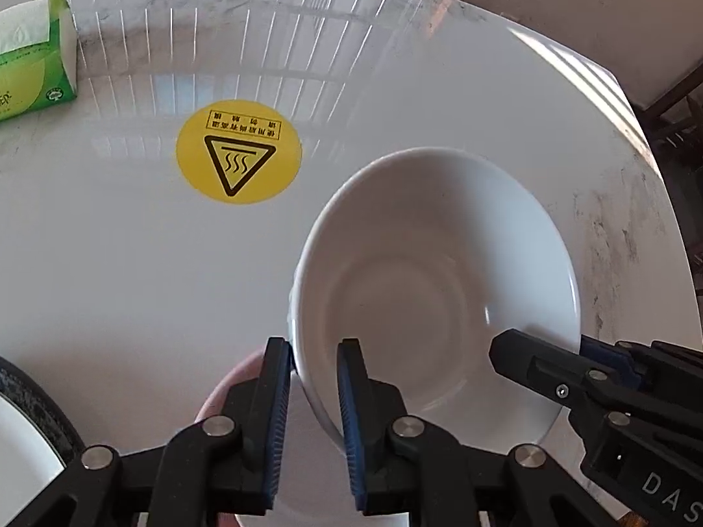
the round yellow warning sticker width across - 10.0 cm
point-to-point distance the round yellow warning sticker at [238, 150]–the large white bowl at [439, 275] - 19.2 cm
viewer distance to the green tissue pack - 21.8 cm
the large white bowl depth - 16.8 cm
